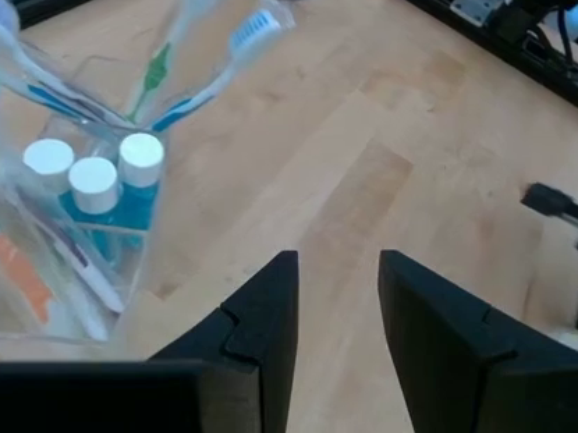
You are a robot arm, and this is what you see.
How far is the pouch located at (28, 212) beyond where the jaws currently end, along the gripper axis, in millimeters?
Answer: Looks like 68 mm.
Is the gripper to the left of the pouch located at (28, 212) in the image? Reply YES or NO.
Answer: NO.
